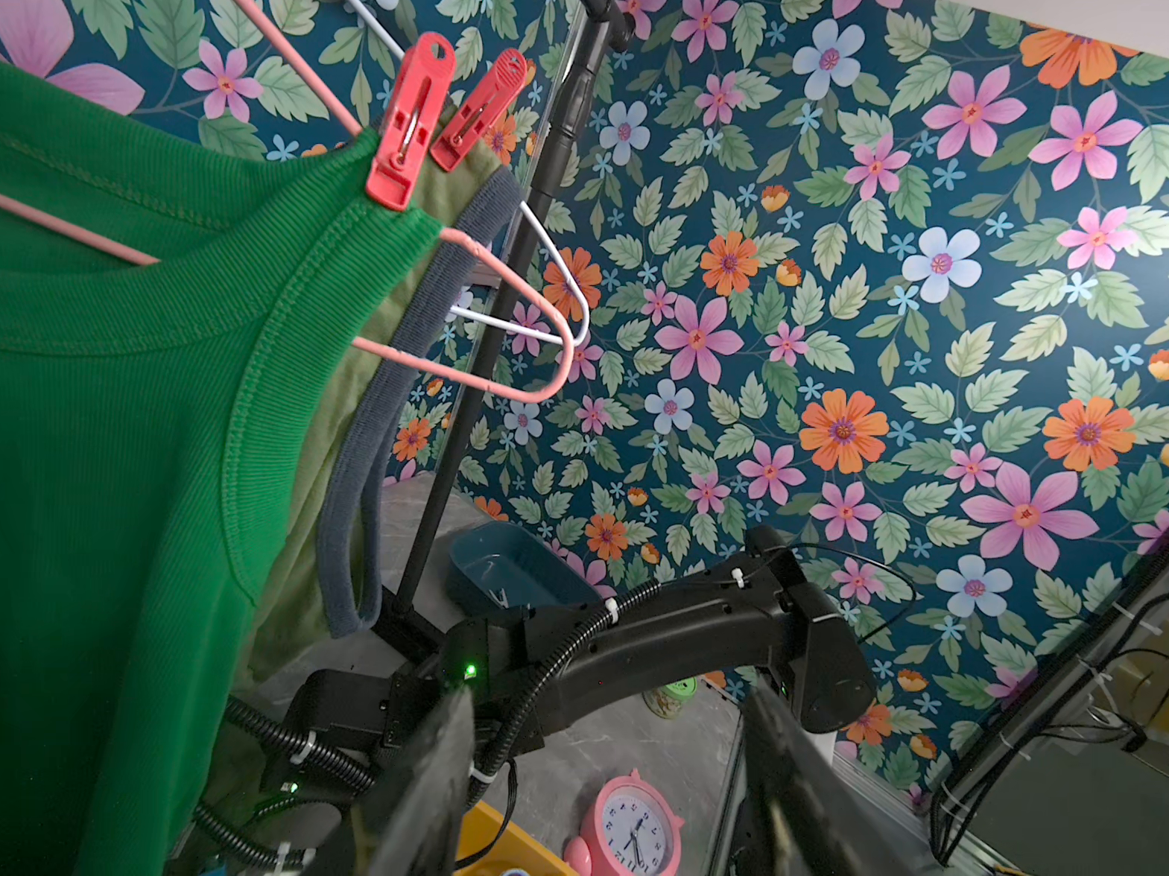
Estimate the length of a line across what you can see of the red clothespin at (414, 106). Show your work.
Real size ≈ 6.1 cm
Edges: (383, 204), (438, 35)
Size in pixels = sqrt((438 - 383)^2 + (204 - 35)^2) = 178 px
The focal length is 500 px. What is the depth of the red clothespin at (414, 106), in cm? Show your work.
Distance from the camera = focal length * real size / size in pixels = 500 * 6.1 / 178 = 17.1 cm
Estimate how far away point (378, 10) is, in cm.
53.3
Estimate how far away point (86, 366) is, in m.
0.179
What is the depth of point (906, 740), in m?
0.793
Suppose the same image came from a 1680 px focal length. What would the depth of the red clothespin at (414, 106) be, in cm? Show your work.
Distance from the camera = focal length * real size / size in pixels = 1680 * 6.1 / 178 = 57.6 cm
